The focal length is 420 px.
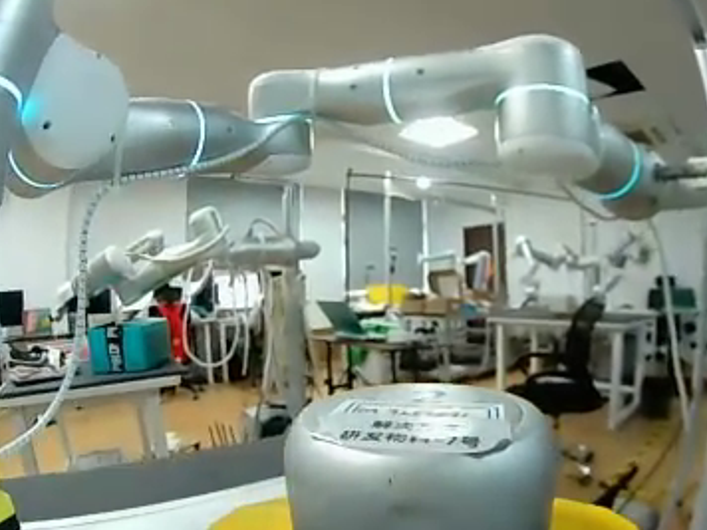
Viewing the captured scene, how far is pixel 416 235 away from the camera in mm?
5359

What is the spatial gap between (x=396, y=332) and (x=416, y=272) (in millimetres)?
3150

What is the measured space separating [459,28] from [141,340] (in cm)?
246.9

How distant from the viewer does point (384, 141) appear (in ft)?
14.55

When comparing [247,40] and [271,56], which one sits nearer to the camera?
[247,40]

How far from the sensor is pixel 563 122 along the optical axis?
442 millimetres

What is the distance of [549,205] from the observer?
15.408 feet

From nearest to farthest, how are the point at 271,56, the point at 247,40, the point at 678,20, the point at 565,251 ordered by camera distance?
the point at 678,20
the point at 247,40
the point at 271,56
the point at 565,251

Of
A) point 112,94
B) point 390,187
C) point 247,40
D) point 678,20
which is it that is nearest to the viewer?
point 112,94

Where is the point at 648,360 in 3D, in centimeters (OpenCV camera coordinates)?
(271.0, 82.8, 312.6)

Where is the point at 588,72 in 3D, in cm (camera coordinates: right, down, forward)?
(169.4, -155.8, 261.9)

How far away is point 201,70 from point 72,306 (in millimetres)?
2239

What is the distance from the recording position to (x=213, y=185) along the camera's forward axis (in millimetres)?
4965

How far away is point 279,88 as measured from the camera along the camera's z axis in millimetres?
597

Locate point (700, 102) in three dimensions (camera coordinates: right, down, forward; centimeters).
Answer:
(282.2, -156.1, 249.9)

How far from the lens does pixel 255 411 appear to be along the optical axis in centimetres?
215.6

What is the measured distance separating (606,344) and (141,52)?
4180 millimetres

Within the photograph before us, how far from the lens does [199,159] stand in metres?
0.49

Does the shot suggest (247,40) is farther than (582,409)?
Yes

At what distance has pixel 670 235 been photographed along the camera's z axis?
11.908 feet

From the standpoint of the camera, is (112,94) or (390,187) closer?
(112,94)

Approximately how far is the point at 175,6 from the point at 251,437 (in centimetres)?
253.2

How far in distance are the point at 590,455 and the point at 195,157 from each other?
230.4 centimetres
